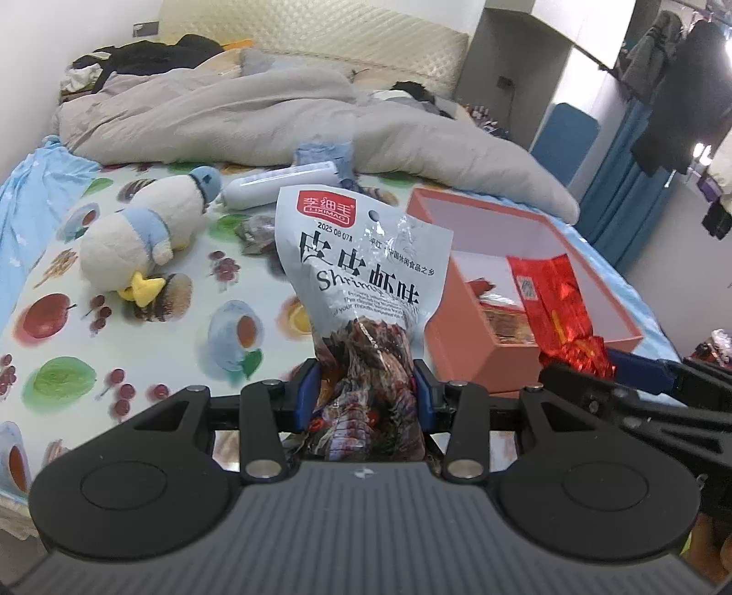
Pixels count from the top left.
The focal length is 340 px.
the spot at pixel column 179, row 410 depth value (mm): 82
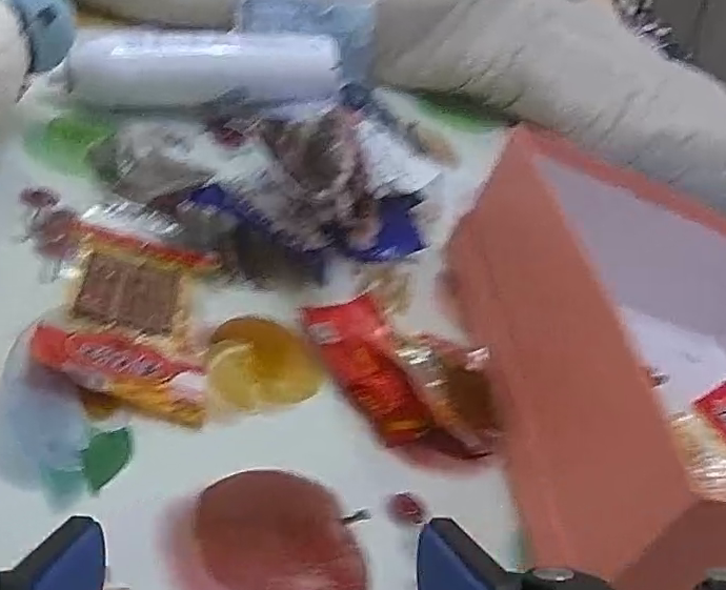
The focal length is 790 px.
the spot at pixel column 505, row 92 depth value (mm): 856
